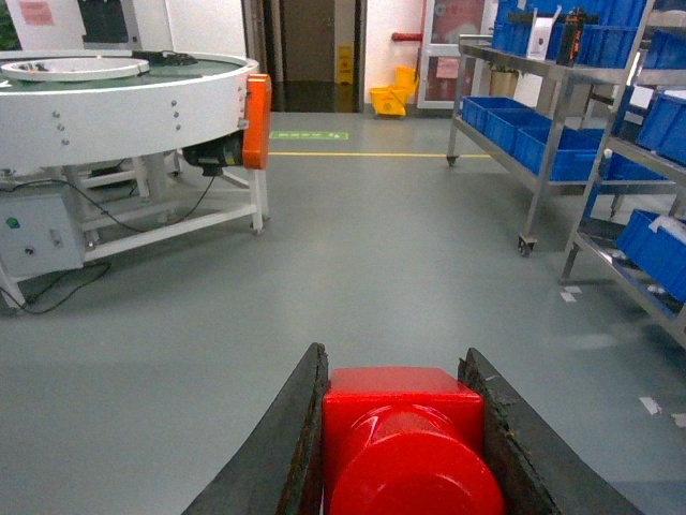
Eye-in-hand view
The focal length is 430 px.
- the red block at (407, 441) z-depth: 67 mm
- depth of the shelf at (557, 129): 1927 mm
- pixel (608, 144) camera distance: 1682 mm
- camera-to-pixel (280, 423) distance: 72 mm
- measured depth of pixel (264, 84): 1994 mm
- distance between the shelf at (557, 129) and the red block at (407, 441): 2180 mm
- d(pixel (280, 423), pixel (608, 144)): 1980 mm
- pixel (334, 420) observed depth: 82 mm
